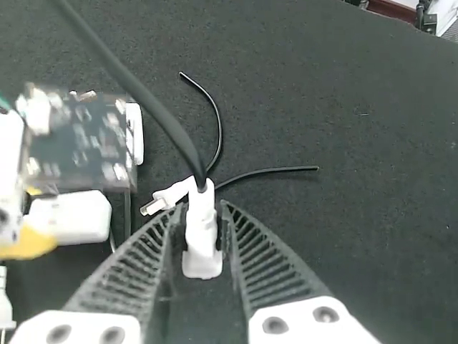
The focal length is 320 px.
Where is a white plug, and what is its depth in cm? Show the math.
Location: (202, 261)
Endpoints: (185, 228), (217, 228)
Size in the image = 217 - 185 = 32 px
Actual size ≈ 1.2 cm
Depth = focal length * actual size / size in the image = 320 * 1.2 / 32 = 12.0 cm
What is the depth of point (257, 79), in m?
0.316
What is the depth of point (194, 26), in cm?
34.1
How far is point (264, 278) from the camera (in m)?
0.091
